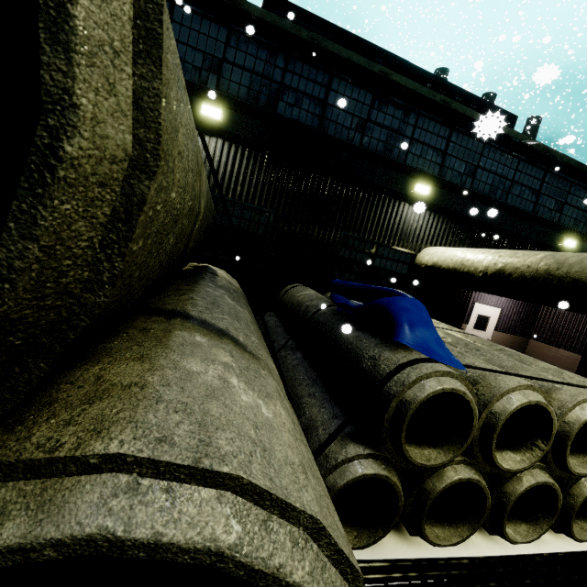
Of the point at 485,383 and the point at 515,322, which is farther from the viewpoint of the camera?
the point at 515,322

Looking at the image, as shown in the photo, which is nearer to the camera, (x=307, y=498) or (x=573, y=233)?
(x=307, y=498)

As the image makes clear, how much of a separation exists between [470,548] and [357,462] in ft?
5.81

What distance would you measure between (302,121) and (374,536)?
8307mm

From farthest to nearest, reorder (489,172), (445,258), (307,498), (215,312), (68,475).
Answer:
(489,172) → (445,258) → (215,312) → (307,498) → (68,475)

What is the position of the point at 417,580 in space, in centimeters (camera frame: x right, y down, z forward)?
(110, 255, 261)

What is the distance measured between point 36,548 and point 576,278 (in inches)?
269

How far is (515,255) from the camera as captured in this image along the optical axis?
612 centimetres

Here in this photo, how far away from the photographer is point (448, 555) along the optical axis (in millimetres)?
2986

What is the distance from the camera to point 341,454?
276 cm

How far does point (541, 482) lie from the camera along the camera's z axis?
3254mm

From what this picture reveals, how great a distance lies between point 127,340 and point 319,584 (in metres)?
1.29

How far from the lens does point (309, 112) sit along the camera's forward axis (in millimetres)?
7590

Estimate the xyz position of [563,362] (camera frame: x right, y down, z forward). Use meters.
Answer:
(11.02, 2.83, 11.98)

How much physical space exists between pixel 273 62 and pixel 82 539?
9000 mm

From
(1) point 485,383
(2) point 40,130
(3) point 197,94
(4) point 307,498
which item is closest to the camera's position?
(2) point 40,130

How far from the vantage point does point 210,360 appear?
1.52 meters

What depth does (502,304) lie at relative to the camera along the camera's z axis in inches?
497

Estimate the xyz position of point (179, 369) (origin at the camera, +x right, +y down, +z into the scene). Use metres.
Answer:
(-0.51, 0.33, 1.30)

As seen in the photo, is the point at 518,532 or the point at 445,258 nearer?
the point at 518,532

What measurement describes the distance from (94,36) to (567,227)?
1382cm

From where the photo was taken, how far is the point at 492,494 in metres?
3.28

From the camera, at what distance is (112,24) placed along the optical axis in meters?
0.55
